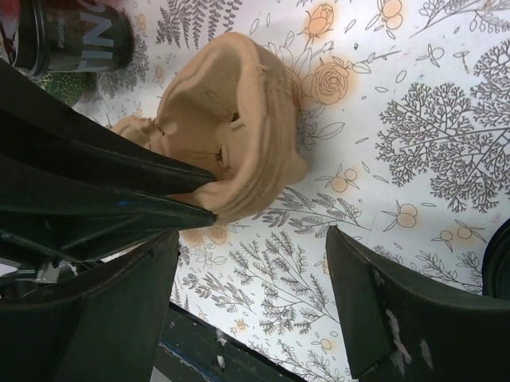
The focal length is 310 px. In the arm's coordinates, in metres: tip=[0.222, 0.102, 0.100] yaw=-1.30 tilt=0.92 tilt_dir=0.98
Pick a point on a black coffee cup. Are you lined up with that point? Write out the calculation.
Black coffee cup: at (60, 35)
Spot straight below the gripper: (338, 200)
Gap right in the image ≈ -0.234 m
Gap up in the image ≈ 0.129 m
Image right, in the arm's axes = (cos(yaw), sin(yaw)) = (cos(-1.30), sin(-1.30)) = (0.267, -0.964)
Image up, in the arm's axes = (-sin(yaw), cos(yaw)) = (0.964, 0.267)
Move = gap right · image right + gap up · image up = -0.234 · (0.267, -0.964) + 0.129 · (0.964, 0.267) = (0.062, 0.260) m
Goal = tip + move = (0.222, 0.102) + (0.062, 0.260) = (0.284, 0.362) m
Distance to move = √(0.062² + 0.260²) = 0.267 m
Lined up (within 0.02 m)? 0.267 ≥ 0.02, so no
